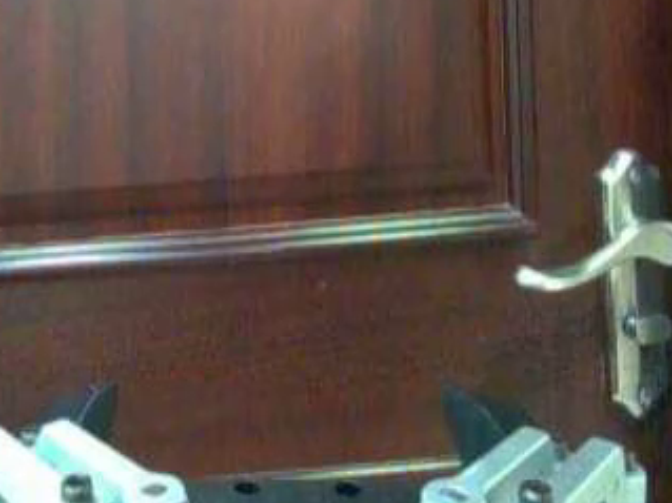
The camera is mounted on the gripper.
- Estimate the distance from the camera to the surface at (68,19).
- 20.0 in
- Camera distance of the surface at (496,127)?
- 21.8 in
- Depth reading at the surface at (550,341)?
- 22.4 in
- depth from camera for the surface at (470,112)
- 21.7 in
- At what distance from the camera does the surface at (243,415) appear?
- 21.4 in
